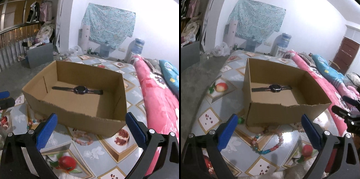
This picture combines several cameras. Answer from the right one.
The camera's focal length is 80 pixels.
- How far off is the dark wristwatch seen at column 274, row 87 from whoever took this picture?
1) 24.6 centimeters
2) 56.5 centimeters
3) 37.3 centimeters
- 3) 37.3 centimeters
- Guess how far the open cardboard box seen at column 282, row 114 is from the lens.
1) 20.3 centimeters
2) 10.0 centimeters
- 1) 20.3 centimeters
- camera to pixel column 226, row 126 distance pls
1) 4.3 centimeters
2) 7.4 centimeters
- 2) 7.4 centimeters
